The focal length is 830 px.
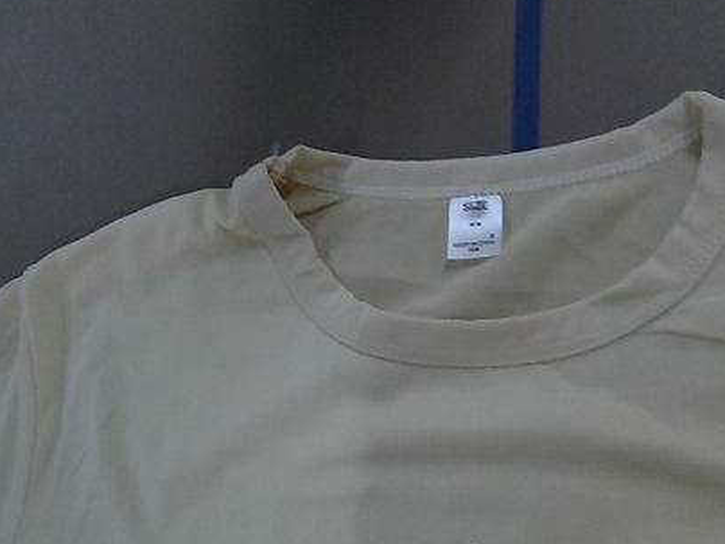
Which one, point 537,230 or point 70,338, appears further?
point 70,338

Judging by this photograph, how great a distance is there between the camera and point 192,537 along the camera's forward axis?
32.4 centimetres

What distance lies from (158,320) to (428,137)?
0.136m

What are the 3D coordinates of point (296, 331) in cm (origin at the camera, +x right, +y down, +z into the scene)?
(-2.6, 2.4, 33.2)

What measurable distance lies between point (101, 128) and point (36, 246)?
0.204ft

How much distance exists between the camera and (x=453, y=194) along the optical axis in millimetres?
324

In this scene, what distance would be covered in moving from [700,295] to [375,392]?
0.122 meters

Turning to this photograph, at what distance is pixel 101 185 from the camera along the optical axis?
381 millimetres

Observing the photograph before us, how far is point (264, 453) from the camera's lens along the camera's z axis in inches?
12.72

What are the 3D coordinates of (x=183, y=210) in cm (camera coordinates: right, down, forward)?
(-7.6, -2.6, 35.6)

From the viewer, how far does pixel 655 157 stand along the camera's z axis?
0.302m

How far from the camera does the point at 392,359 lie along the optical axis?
31.6 cm

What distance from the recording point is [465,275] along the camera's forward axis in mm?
315

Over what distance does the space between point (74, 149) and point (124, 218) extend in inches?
2.06

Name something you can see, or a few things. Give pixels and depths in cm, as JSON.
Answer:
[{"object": "neck label", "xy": [476, 223], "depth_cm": 31.7}]

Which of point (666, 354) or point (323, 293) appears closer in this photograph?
point (666, 354)

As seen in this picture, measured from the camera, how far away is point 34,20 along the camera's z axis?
0.417 meters

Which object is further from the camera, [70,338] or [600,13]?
[70,338]
